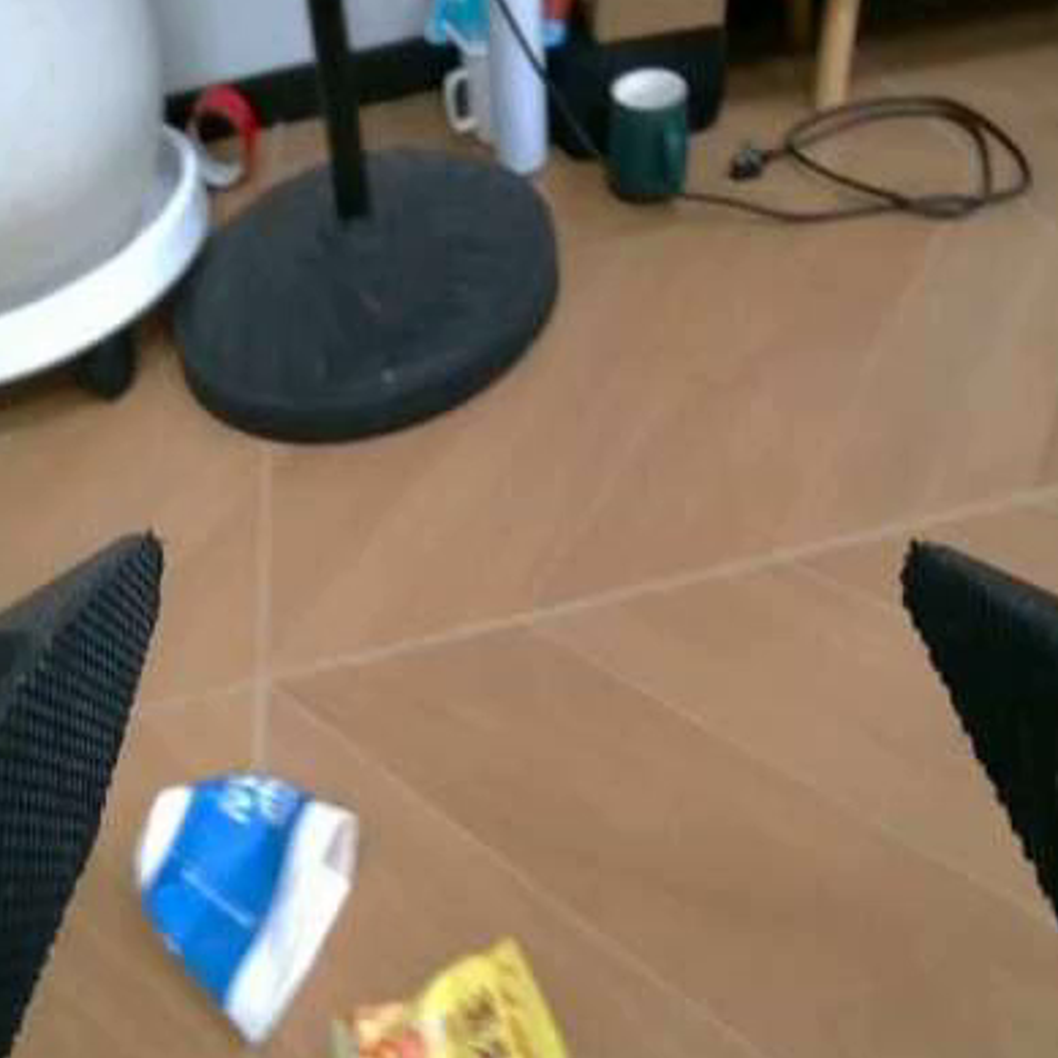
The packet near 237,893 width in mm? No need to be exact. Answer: ~113 millimeters.
